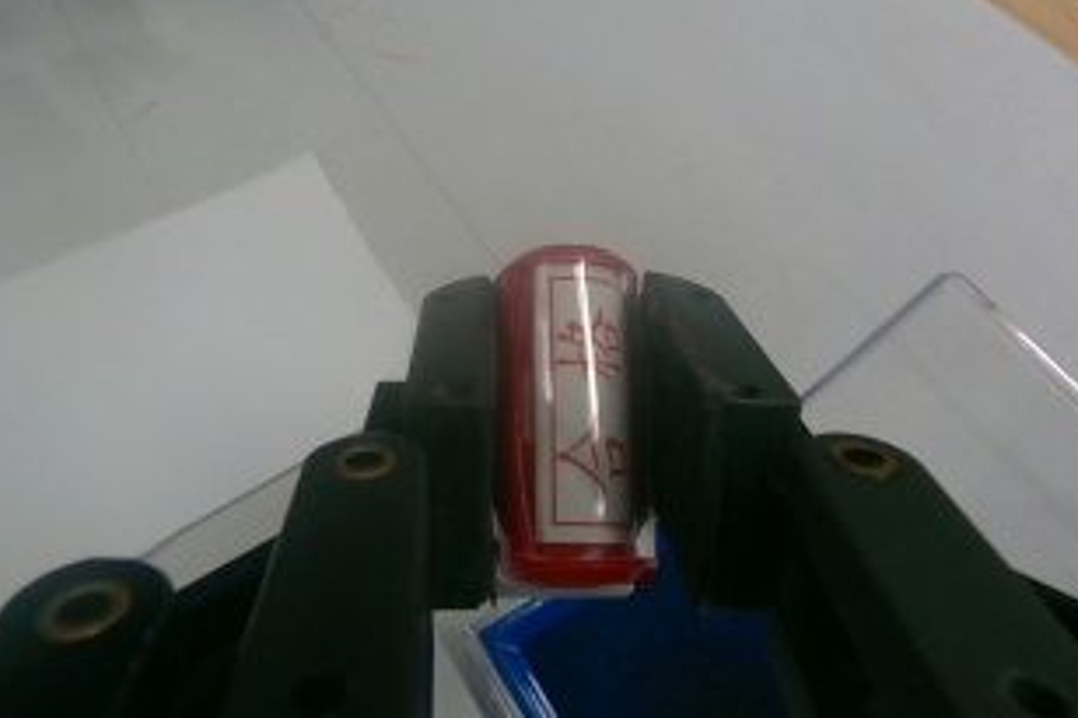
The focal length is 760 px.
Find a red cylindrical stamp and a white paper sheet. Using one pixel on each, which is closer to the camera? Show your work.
Red cylindrical stamp: pixel (568, 513), depth ≈ 8.6 cm
White paper sheet: pixel (148, 373), depth ≈ 23.4 cm
Compare the depths: 8.6 < 23.4
Closer to the camera: red cylindrical stamp
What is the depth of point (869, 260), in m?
0.281
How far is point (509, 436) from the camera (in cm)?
9.1
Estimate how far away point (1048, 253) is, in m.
0.290
